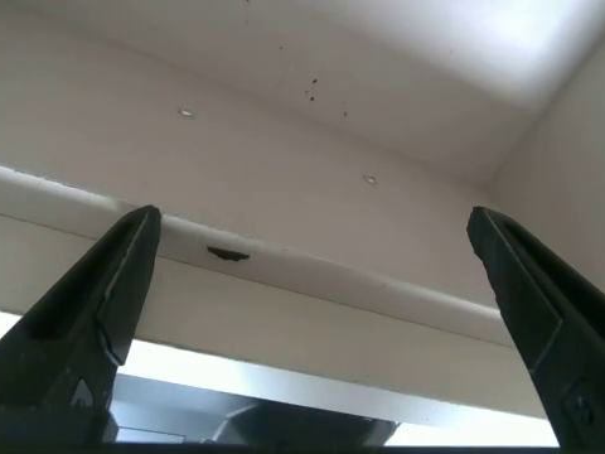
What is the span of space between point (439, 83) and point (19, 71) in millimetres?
212

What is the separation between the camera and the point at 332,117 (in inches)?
9.85

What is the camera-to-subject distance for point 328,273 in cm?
15.2

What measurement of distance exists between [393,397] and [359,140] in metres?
0.158

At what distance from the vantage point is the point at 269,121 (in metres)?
0.218

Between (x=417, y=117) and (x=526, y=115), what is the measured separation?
6.8cm

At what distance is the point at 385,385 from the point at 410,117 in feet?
0.560

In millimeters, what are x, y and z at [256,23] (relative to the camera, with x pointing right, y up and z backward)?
(-24, 107, -213)

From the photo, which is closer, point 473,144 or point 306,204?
point 306,204

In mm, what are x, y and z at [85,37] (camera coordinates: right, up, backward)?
(-109, 96, -200)

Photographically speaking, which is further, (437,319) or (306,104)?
(306,104)

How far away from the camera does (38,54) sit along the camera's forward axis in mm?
168

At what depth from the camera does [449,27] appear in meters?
0.223

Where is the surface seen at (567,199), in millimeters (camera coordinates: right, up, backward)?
(141, 14, -222)

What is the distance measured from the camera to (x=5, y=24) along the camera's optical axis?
0.175m

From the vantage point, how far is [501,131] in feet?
0.869

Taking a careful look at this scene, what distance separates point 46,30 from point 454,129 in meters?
0.232

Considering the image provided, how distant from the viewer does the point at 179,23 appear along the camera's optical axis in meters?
0.210

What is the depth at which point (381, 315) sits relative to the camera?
6.56 inches

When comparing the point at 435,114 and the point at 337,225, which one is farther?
the point at 435,114

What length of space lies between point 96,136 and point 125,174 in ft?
0.076
